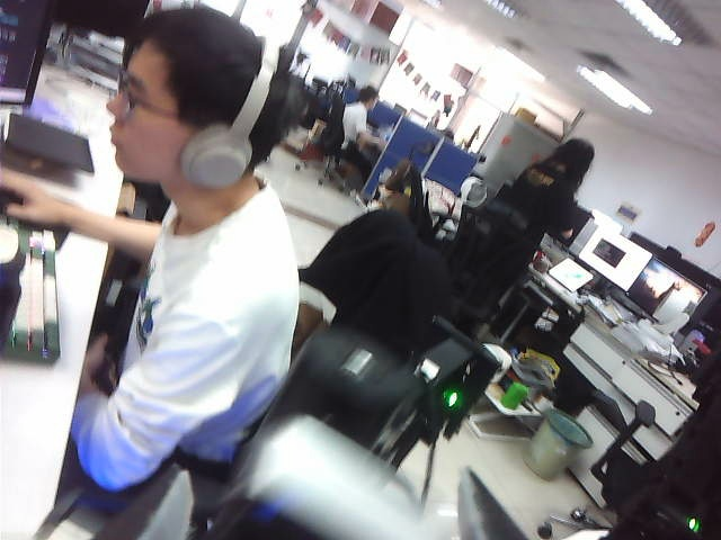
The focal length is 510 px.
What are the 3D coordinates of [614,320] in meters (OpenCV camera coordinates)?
(1.497, 0.297, 3.149)

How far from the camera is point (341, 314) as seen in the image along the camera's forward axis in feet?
3.406

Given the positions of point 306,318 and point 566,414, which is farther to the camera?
point 566,414

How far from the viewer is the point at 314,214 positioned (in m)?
5.040

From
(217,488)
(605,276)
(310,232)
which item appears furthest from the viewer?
(310,232)

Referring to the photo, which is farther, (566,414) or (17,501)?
(566,414)

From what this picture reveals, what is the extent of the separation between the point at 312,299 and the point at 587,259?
11.026 feet

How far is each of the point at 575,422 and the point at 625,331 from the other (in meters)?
0.634

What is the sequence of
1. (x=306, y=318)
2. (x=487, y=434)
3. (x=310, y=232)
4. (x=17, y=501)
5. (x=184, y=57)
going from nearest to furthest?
(x=17, y=501) < (x=184, y=57) < (x=306, y=318) < (x=487, y=434) < (x=310, y=232)

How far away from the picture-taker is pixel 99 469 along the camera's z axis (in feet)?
2.393

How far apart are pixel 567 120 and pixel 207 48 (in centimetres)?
692.9

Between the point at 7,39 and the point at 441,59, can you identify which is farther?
the point at 441,59

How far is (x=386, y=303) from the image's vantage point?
94.3 cm

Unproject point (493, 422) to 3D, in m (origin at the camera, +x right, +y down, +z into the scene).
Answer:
(0.729, 0.890, 3.020)

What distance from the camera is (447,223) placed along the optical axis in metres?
4.375

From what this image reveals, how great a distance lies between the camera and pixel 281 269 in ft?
2.717

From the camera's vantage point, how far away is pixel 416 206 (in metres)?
4.233

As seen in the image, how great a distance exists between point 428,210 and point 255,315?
356.6 cm

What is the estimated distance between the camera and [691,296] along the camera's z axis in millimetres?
3162

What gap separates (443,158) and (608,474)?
13.177 ft

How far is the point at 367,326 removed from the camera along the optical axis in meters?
0.956

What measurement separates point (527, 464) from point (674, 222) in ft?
16.157

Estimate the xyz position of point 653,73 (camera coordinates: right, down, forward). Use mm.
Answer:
(2896, -2025, 5244)
